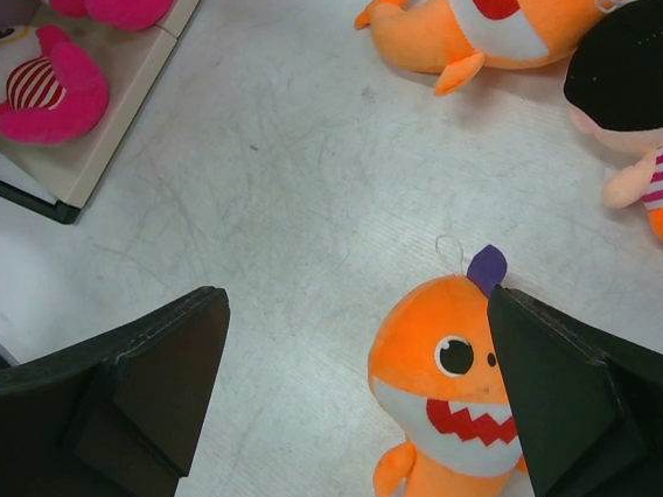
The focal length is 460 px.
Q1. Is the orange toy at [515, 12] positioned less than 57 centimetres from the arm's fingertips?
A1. Yes.

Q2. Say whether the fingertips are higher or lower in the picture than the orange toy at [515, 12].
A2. Lower.

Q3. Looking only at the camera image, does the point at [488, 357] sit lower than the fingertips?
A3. Yes.

